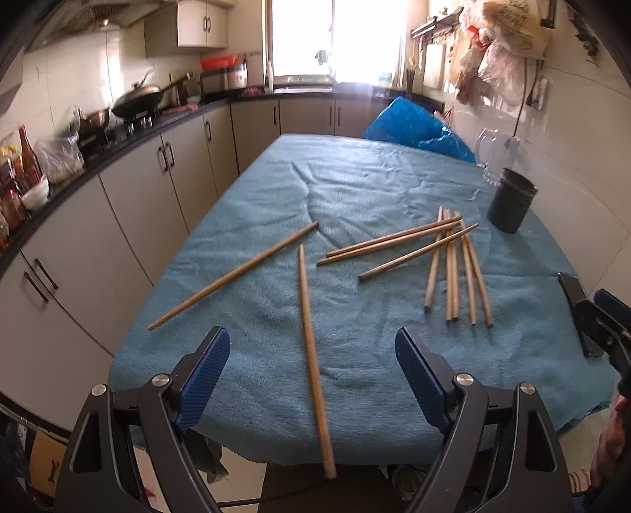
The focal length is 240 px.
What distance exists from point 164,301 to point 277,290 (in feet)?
0.409

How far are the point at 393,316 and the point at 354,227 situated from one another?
141 millimetres

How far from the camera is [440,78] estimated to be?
1.077 metres

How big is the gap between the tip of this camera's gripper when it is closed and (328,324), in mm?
86

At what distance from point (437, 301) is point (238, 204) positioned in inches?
12.18

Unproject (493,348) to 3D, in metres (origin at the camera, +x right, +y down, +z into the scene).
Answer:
(0.184, 0.085, 0.186)

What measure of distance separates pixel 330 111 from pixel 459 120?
803 millimetres

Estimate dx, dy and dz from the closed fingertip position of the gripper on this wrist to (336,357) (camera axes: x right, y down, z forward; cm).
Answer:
(1.9, 4.1, 5.8)

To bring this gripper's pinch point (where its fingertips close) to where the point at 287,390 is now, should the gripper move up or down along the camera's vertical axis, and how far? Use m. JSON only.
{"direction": "down", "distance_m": 0.061}

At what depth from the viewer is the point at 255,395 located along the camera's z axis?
161 mm

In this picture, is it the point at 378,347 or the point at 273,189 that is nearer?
the point at 378,347

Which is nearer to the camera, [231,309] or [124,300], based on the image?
[231,309]

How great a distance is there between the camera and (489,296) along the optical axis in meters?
0.235

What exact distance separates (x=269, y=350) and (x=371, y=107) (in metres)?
1.578

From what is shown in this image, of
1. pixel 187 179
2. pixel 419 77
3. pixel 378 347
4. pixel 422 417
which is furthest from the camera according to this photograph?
pixel 419 77

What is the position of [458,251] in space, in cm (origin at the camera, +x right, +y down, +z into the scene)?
(19.9, -1.7, 29.2)

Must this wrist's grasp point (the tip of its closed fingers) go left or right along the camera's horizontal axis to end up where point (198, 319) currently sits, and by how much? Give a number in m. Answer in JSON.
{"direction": "left", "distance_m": 0.110}

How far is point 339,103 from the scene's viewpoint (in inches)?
50.88

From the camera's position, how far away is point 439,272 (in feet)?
0.867

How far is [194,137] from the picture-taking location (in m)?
1.067

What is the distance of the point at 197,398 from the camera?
0.240 ft

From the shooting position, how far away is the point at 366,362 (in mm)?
184

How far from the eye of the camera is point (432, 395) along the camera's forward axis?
0.230 ft

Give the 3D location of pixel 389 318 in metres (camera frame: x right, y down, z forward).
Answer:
(0.072, 0.051, 0.219)

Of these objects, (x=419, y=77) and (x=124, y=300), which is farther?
(x=419, y=77)

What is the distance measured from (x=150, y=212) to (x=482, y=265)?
114.4cm

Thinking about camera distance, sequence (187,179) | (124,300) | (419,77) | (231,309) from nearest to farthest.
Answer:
1. (231,309)
2. (124,300)
3. (187,179)
4. (419,77)
